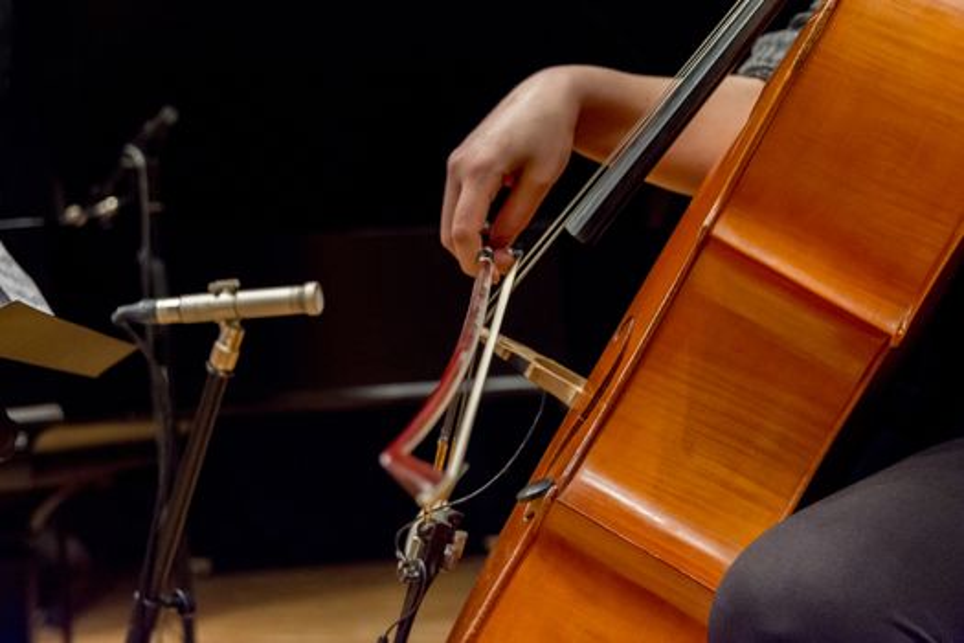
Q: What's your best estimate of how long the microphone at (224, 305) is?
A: About 0.17 m, I think.
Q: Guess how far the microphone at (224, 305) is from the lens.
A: 1.53 m.
